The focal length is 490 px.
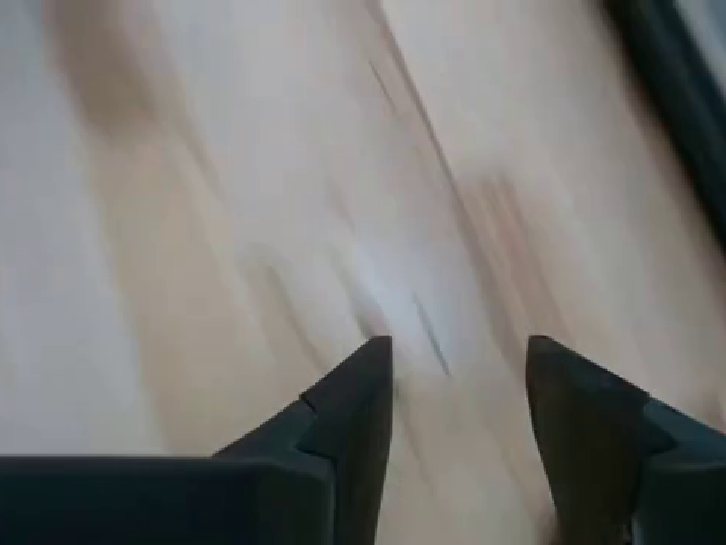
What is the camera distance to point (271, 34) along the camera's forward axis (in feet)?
0.69

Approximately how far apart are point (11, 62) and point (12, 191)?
0.05 meters

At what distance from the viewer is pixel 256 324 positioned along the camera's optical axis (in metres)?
0.18

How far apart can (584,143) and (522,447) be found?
0.13 m

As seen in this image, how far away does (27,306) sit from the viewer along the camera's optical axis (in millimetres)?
185

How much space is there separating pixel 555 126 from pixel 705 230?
0.253ft

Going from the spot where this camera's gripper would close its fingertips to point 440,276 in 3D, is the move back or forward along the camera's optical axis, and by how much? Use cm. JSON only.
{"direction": "forward", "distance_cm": 8.1}

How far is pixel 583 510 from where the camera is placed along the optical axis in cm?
7.3

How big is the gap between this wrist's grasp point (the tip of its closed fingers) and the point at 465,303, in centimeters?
8.1

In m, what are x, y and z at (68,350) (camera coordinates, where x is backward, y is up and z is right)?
(-0.182, -0.027, -0.102)

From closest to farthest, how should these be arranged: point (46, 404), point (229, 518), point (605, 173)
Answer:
point (229, 518)
point (46, 404)
point (605, 173)

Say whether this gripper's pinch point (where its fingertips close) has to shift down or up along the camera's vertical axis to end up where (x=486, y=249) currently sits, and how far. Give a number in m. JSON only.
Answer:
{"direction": "up", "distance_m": 0.028}

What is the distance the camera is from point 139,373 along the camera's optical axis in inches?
7.09

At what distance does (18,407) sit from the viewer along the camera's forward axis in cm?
17.7

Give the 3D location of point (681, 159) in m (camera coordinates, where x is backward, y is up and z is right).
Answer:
(-0.200, 0.049, 0.138)

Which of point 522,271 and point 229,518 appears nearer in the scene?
point 229,518

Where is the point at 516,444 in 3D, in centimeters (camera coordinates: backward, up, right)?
(-17.5, -6.3, 5.6)

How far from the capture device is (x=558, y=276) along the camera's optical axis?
18.9 cm

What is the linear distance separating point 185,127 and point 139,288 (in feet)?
0.21

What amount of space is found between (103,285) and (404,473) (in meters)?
0.13

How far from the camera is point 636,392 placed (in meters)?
0.07

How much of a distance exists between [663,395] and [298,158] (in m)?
0.17

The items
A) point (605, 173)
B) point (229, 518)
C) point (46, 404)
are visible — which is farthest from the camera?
point (605, 173)

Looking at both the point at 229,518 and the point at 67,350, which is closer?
the point at 229,518

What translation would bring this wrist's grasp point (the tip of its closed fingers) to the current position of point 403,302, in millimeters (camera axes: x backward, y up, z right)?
(-79, 8, -6)

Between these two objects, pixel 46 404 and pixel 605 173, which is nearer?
pixel 46 404

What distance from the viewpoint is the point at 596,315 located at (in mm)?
185
